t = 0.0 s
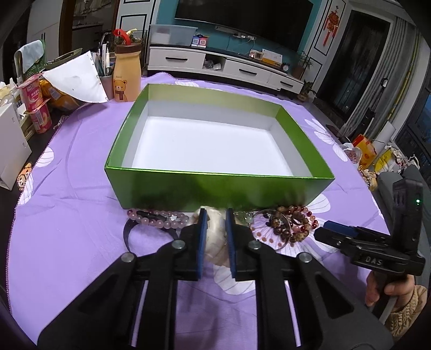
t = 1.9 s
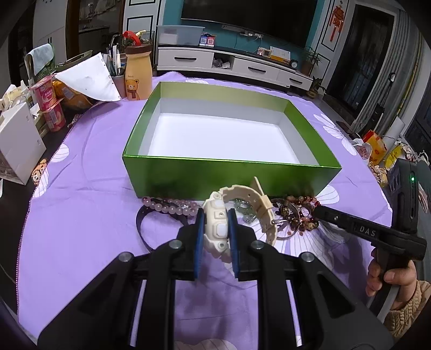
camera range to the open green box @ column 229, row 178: 6.8 inches
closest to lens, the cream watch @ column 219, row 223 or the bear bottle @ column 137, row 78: The cream watch
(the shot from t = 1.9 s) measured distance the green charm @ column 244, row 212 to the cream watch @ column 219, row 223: 4.0 inches
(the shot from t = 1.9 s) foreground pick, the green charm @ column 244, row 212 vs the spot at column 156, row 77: The green charm @ column 244, row 212
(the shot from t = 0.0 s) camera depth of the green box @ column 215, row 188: 6.3 inches
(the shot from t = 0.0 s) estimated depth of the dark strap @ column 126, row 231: 6.0 inches
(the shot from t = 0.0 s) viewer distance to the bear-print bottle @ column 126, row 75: 11.0 inches
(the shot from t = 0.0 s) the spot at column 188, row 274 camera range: 2.5 inches
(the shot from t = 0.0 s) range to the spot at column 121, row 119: 11.0 inches
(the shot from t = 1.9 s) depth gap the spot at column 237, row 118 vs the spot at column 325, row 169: 6.5 inches
